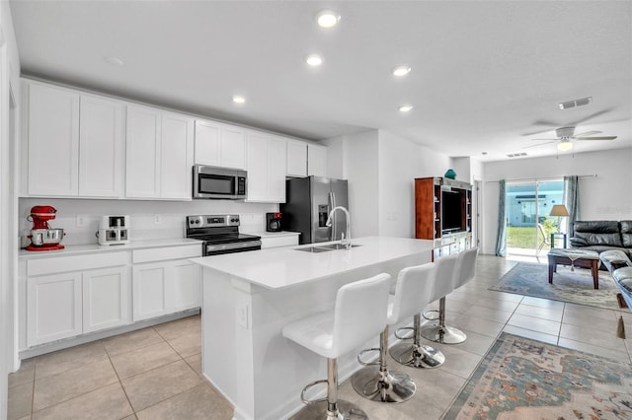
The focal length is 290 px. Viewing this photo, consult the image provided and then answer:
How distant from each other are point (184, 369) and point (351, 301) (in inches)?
68.6

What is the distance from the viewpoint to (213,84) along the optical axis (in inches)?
121

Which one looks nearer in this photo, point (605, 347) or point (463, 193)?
point (605, 347)

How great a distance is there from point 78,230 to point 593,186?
9.70m

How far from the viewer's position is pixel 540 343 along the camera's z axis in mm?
2824

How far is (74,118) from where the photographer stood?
288 cm

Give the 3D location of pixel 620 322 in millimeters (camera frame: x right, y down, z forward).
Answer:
(2581, 958, 2473)

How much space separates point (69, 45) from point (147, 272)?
214cm

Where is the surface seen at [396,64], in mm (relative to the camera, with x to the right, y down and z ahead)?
(726, -1314, 2633)

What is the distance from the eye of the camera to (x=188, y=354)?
2.62 meters

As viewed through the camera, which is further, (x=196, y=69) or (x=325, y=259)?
(x=196, y=69)

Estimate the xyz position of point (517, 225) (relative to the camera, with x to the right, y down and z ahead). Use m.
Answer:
(5.45, 0.41, 7.87)

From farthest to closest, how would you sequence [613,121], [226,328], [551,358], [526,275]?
[526,275], [613,121], [551,358], [226,328]

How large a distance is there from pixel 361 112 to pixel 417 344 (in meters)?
2.89

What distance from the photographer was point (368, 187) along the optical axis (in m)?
5.00

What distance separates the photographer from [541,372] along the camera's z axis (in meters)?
2.33

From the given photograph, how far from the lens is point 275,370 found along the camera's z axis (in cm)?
179

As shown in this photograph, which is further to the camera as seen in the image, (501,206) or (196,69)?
(501,206)

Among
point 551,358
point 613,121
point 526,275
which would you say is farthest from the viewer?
point 526,275

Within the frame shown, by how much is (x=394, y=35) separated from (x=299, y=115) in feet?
6.92

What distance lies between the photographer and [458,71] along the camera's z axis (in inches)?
109

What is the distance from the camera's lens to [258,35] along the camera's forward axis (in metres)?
2.19

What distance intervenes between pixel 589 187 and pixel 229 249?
813 cm
